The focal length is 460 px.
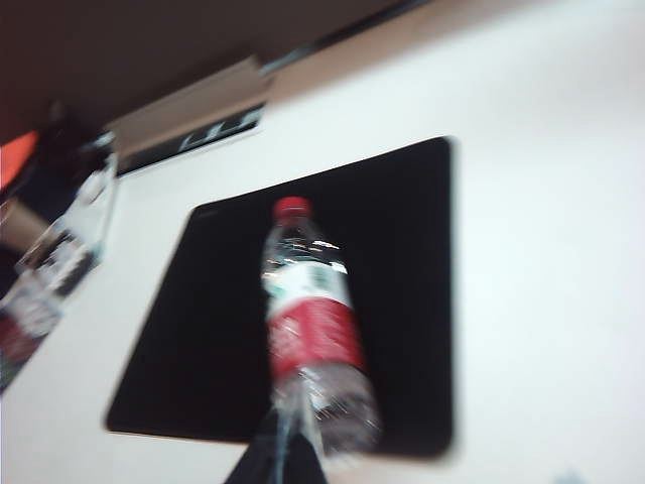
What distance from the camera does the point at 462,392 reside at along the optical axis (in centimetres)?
30.2

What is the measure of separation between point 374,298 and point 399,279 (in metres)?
0.026

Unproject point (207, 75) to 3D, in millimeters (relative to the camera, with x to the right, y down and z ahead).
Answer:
(-201, -274, 763)

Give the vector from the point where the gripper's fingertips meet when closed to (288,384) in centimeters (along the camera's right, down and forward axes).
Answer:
(-1.7, 5.8, 20.6)

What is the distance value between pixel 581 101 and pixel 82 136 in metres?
0.829

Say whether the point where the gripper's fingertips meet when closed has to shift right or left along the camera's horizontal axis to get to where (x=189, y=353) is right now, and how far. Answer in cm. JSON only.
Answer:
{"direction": "left", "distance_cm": 12.7}

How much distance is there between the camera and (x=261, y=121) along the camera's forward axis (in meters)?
0.674

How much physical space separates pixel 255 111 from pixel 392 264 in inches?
16.52

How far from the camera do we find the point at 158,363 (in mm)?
469

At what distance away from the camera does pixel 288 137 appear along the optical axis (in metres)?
0.606

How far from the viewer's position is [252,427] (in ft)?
1.204

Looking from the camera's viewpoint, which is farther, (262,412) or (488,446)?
(262,412)

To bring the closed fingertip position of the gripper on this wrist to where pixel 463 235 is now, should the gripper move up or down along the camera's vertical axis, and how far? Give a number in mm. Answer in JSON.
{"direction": "up", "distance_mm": 41}

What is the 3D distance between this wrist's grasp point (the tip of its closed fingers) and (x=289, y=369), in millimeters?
213

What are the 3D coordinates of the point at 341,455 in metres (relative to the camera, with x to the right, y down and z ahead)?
(0.009, 0.149, 0.319)

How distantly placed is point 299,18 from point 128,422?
55.5 centimetres

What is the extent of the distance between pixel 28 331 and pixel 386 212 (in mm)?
507

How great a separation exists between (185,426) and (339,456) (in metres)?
0.158

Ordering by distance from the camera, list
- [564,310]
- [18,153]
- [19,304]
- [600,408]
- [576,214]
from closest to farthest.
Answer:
[600,408], [564,310], [576,214], [19,304], [18,153]

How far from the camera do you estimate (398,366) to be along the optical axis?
33.2cm

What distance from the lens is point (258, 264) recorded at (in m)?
0.478

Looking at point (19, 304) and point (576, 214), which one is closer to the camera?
point (576, 214)

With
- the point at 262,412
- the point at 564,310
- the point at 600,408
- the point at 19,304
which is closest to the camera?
the point at 600,408

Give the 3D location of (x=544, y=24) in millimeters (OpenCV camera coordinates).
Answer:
(223, -222, 474)

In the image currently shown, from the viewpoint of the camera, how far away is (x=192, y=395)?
1.375 feet

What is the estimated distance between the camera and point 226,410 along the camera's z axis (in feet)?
1.280

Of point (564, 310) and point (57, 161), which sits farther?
point (57, 161)
